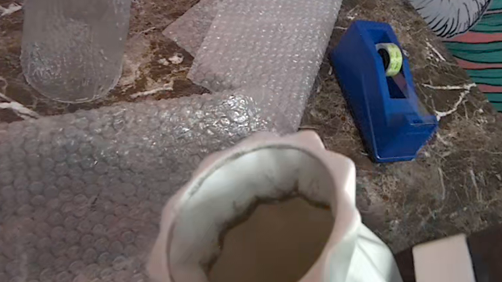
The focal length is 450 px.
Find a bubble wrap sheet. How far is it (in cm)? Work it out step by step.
Location: (260, 55)
Edge pixels: (222, 0), (328, 40)
Span in the image = sqrt((328 - 222)^2 + (40 - 0)^2) = 113 px
Real span: about 14.0 cm
Distance = focal length * real span / span in the image = 450 * 14.0 / 113 = 55.8 cm
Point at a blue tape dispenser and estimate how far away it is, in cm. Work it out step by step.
Location: (371, 66)
Edge pixels: (349, 27), (413, 157)
Span in the image = sqrt((413 - 349)^2 + (157 - 27)^2) = 145 px
Real span: about 16.0 cm
Distance = focal length * real span / span in the image = 450 * 16.0 / 145 = 49.7 cm
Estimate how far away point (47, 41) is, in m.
0.35
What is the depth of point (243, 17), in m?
0.54
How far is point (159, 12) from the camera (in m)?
0.50
